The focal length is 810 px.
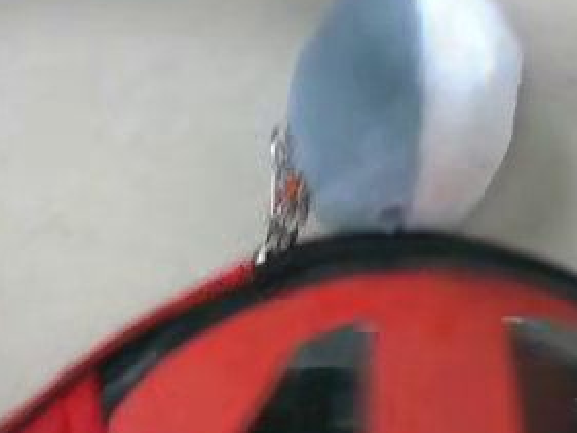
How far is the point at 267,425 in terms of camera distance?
78 millimetres

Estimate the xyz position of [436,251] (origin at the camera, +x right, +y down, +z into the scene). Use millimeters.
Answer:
(43, 10, 233)

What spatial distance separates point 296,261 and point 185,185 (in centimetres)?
6.3

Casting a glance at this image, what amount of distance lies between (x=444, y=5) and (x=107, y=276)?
12.8 cm

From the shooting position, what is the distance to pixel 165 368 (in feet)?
0.705

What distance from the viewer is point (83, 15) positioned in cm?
33.7

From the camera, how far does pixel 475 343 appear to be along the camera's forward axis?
21.9cm

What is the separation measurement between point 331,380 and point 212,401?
0.431ft

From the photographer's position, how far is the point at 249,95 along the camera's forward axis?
0.307 meters

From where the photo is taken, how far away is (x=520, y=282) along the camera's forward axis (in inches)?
9.03

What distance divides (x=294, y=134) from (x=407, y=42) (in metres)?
0.042

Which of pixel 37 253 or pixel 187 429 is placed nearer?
pixel 187 429

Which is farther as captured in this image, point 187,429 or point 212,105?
point 212,105

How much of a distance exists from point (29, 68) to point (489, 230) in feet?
0.596

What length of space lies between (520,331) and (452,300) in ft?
0.433

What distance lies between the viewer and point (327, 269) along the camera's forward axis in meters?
0.231

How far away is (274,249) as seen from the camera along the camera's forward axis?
0.243 metres

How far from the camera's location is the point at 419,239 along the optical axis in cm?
23.3

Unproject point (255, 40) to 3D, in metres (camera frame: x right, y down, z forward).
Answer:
(-0.012, -0.069, 0.327)

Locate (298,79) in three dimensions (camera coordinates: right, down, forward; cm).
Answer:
(0.3, -3.9, 23.4)
